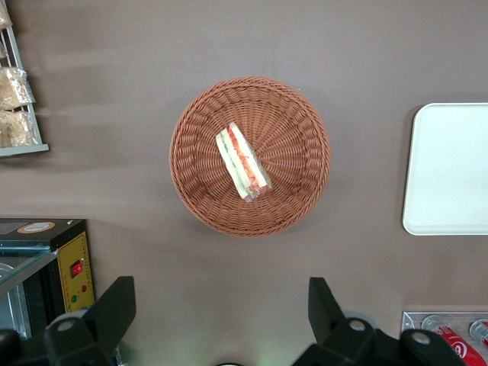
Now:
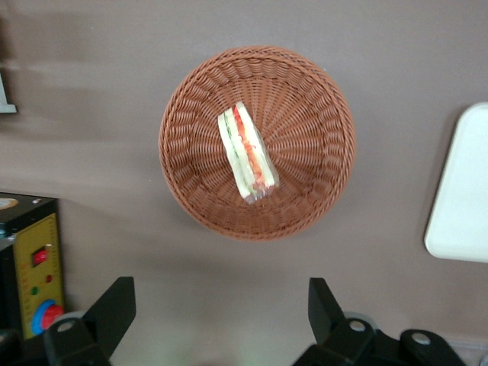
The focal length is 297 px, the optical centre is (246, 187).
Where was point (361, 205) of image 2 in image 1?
[344, 198]
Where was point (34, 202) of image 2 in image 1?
[68, 223]
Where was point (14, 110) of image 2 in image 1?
[47, 149]
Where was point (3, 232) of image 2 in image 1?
[48, 247]
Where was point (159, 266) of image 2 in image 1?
[177, 269]
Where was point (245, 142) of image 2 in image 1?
[239, 154]
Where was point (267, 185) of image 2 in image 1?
[260, 186]
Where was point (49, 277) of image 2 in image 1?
[84, 287]
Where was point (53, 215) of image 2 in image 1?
[84, 233]
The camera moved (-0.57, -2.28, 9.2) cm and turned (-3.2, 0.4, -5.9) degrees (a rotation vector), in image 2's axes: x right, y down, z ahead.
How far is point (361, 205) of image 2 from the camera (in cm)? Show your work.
In image 1: (344, 198)
Lens distortion: small
Corrected for the turn = (344, 198) rotated by (3.2, -0.4, 5.9) degrees = (341, 191)
Shift in x = 341 − 361 = -20 px
Pixels from centre = 341 − 246 = 95 px
Depth = (focal length × move right − pixels from centre × move ahead) / shift = (297 × (-0.57) − 95 × 9.2) / (-20) = (-169.29 − 874) / (-20) = -1043.29 / (-20) = 52.2 cm
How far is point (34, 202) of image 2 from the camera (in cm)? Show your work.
In image 1: (68, 223)
Lens distortion: small
Corrected for the turn = (68, 223) rotated by (3.2, -0.4, 5.9) degrees = (64, 188)
Shift in x = 64 − 34 = 30 px
Pixels from centre = 64 − 246 = -182 px
Depth = (focal length × move right − pixels from centre × move ahead) / shift = (297 × (-0.57) − (-182) × 9.2) / 30 = (-169.29 − (-1674.4)) / 30 = 1505.11 / 30 = 50.2 cm
